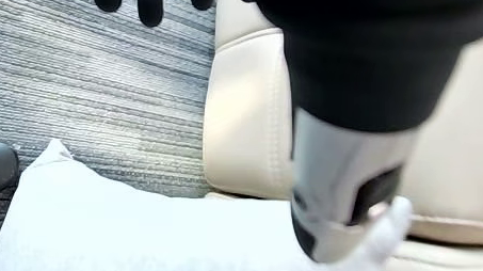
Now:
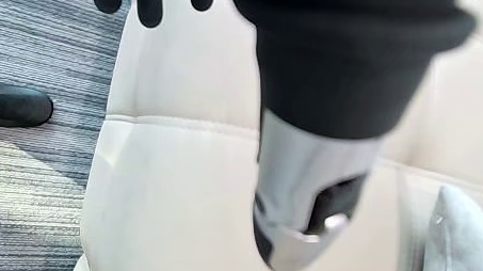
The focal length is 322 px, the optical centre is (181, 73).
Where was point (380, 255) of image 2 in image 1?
out of view
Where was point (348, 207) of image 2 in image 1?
on the gripper
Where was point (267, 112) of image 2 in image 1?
on the gripper
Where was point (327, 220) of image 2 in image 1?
on the gripper
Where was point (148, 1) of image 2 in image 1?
on the gripper
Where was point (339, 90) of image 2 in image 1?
on the gripper
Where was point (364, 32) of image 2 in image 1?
on the gripper
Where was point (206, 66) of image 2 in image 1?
out of view
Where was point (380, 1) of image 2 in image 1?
on the gripper
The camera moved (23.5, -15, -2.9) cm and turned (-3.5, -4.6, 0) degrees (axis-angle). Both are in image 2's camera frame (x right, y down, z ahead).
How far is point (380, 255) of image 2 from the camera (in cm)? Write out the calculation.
In image 1: out of view, so can't triangulate
Depth by eye ≈ 29.9 cm
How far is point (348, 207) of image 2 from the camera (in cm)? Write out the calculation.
In image 1: it moves with the camera, so can't triangulate
Depth by eye ≈ 8.3 cm
